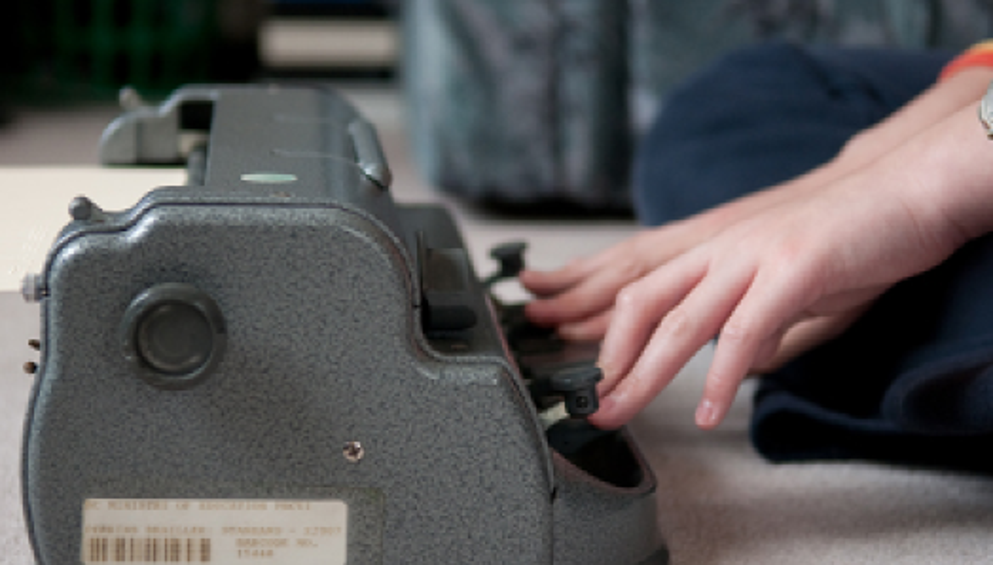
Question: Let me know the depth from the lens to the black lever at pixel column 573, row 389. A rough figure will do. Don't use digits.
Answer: Eighty centimetres.

